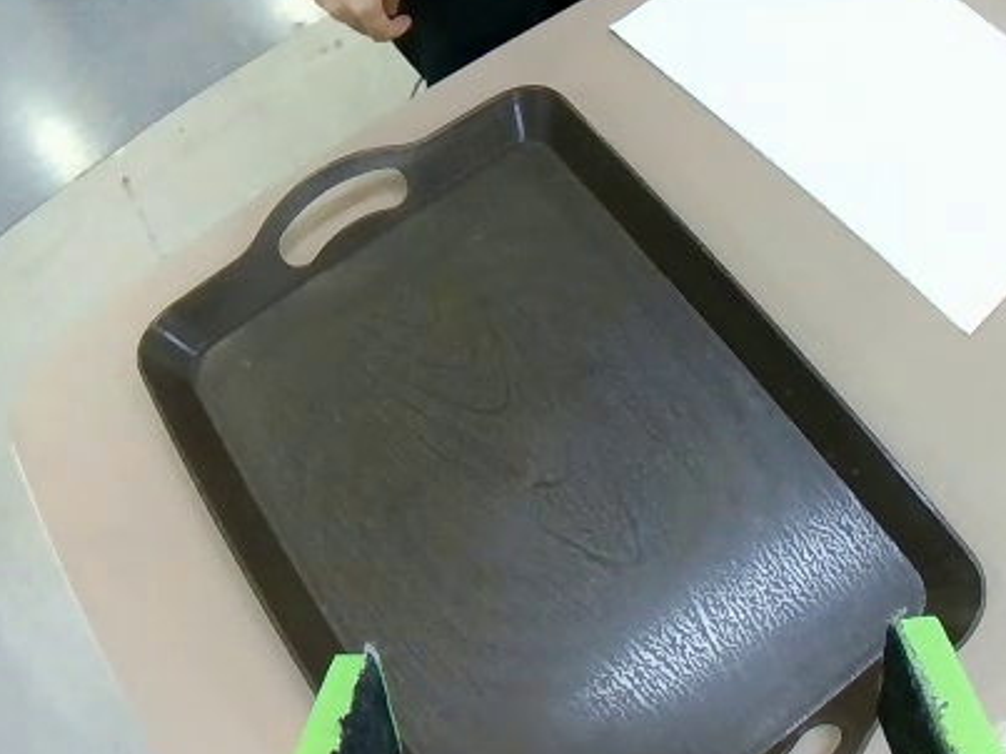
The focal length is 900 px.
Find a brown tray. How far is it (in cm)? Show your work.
Pixel: (500, 443)
Edge pixels: (312, 678), (780, 332)
Size in pixels = √((780 − 312)² + (678 − 332)²) = 582 px
True size ≈ 29.0 cm
Distance from the camera = focal length × true size ÷ size in pixels = 900 × 29.0 ÷ 582 = 44.8 cm
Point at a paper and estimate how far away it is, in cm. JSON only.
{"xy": [894, 106], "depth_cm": 53.4}
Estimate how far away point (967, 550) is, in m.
0.40
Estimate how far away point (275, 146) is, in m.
1.67
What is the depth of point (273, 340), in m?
0.49
